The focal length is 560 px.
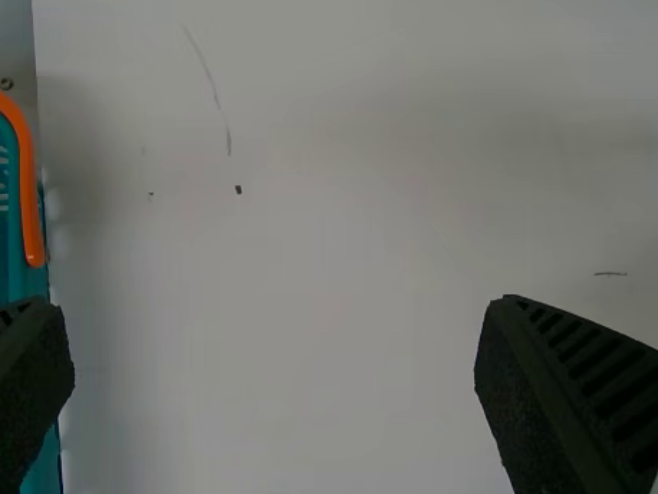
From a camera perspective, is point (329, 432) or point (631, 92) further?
point (631, 92)

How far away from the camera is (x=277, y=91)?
1.318ft

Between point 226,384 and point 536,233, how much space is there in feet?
0.75

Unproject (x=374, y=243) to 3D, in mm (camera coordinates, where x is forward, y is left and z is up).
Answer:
(376, -30, 2)

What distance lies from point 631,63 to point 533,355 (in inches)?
16.13

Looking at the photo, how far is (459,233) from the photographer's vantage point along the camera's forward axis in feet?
1.25

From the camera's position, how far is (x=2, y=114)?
326 millimetres

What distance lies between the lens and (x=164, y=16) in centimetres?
41.3

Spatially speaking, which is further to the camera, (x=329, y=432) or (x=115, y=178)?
(x=115, y=178)

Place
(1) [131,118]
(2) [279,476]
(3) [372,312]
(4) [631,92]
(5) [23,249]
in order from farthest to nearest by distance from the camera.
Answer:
(4) [631,92] > (1) [131,118] > (3) [372,312] > (2) [279,476] > (5) [23,249]

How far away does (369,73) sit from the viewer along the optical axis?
0.41 metres

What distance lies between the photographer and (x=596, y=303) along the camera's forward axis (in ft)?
1.23

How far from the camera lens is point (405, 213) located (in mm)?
383

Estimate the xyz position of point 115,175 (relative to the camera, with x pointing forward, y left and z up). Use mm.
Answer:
(378, 145, 48)

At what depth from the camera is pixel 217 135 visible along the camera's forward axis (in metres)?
0.39

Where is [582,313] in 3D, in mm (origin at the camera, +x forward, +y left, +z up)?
(372, -167, -44)

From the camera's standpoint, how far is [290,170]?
386mm

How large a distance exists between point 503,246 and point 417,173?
0.251ft

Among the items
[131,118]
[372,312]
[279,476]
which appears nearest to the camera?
[279,476]

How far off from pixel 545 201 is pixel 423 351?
13.6 cm

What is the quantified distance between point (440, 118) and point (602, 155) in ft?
0.39

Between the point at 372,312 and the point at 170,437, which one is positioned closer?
the point at 170,437
